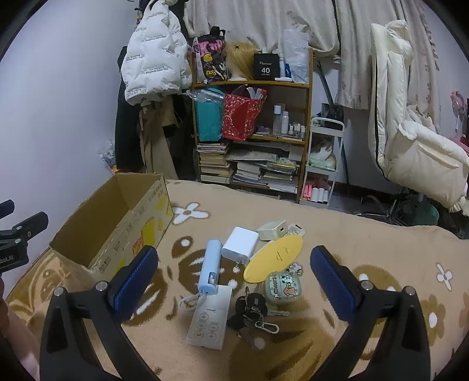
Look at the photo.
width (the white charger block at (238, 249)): 0.053 meters.
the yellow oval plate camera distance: 0.297 meters.
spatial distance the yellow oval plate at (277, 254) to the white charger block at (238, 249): 0.070 meters.
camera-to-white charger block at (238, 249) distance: 0.310 meters.
